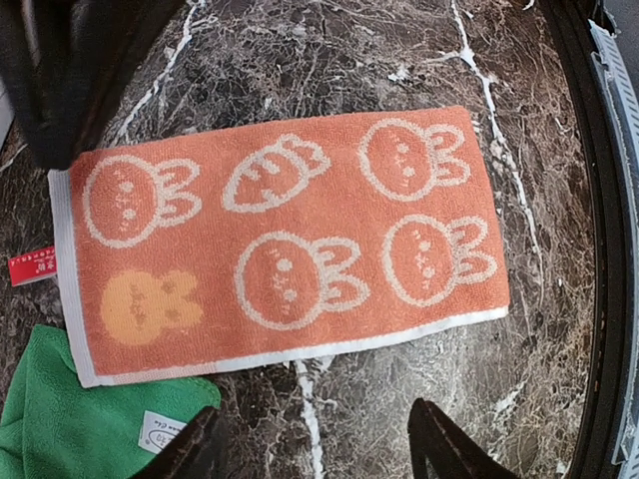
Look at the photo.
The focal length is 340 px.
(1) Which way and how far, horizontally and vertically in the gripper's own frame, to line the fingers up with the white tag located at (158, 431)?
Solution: Left by 8.8 centimeters / down by 7.5 centimeters.
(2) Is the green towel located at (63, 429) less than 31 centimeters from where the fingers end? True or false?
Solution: True.
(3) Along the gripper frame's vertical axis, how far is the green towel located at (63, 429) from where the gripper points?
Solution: Down by 7.0 centimeters.
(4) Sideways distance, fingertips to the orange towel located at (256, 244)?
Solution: Left by 3.1 centimeters.
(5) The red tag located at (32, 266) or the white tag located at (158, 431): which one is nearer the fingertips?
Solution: The white tag.
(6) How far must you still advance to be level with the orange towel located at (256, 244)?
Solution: 9.5 centimeters.
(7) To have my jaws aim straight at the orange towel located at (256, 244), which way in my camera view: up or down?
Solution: Up.
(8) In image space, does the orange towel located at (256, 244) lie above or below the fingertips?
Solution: Above.
